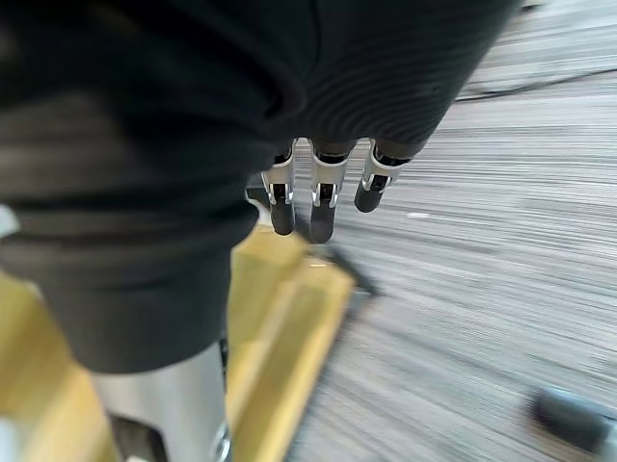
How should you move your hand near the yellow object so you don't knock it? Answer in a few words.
Slowly, keeping clear of its edges.
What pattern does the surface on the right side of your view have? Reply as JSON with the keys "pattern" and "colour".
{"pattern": "streaky, wood-grain-like lines", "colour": "grey"}
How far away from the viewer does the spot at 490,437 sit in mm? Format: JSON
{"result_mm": 439}
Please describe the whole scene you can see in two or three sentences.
A dark robotic hand with black-tipped, silver-jointed fingers fills the upper and left parts of the view. Below it is a blurry yellow object with straight edges, resting on a grey, streaky surface. A dark and silvery object is partly visible at the lower right, and a thin dark line like a cable runs near the top right.
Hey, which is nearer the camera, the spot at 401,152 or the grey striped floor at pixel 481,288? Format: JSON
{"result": "spot at 401,152"}
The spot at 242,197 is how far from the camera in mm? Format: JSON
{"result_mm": 61}
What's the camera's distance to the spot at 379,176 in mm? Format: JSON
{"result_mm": 143}
